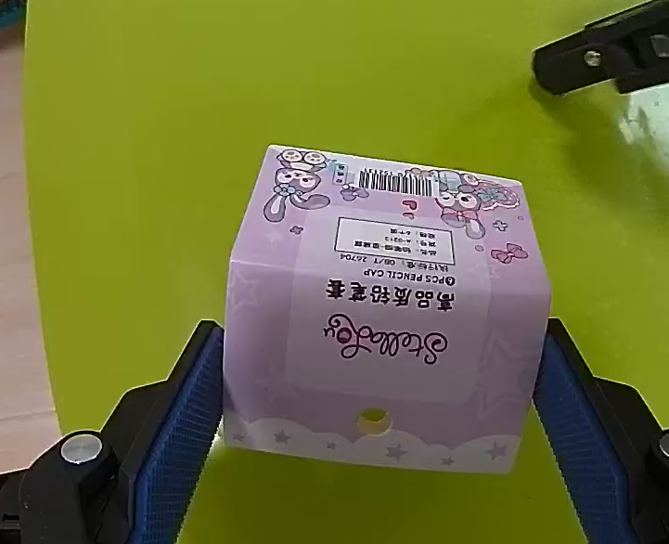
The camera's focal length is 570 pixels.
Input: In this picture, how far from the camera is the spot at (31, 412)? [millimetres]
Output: 508 millimetres
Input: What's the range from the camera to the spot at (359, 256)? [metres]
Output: 0.110 metres
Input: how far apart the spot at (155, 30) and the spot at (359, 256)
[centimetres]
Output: 14.8 centimetres
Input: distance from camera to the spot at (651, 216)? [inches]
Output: 7.9 inches
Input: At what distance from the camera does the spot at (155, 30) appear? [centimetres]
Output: 20.1 centimetres
